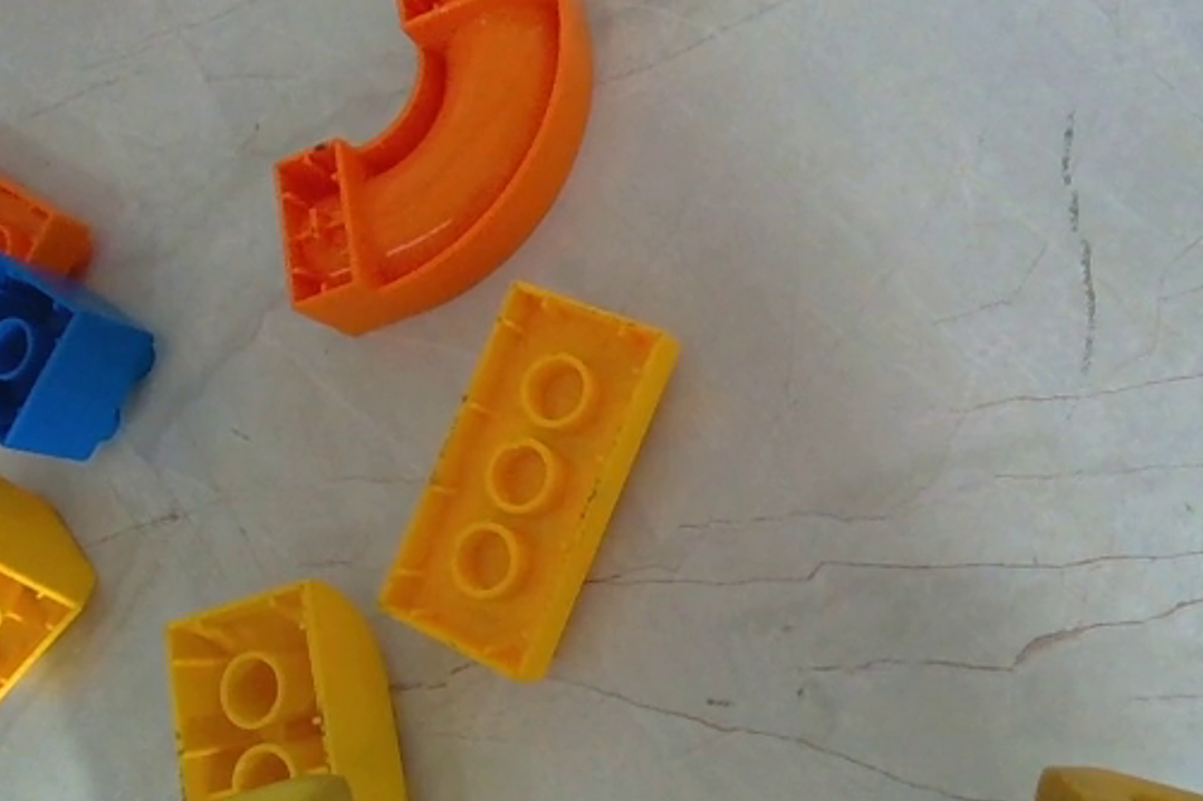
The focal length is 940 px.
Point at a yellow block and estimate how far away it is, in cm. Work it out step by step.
Location: (569, 384)
Endpoints: (457, 646), (599, 310)
Span in the image = √((599 − 457)² + (646 − 310)²) = 365 px
Physical span ≈ 6.3 cm
Distance = focal length × physical span ÷ span in the image = 940 × 6.3 ÷ 365 = 16.2 cm
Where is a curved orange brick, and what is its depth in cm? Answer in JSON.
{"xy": [408, 217], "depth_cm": 17.9}
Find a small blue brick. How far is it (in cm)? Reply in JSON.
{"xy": [34, 358], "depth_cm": 19.0}
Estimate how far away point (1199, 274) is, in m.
0.148
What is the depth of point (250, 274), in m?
0.204
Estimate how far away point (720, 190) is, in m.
0.175
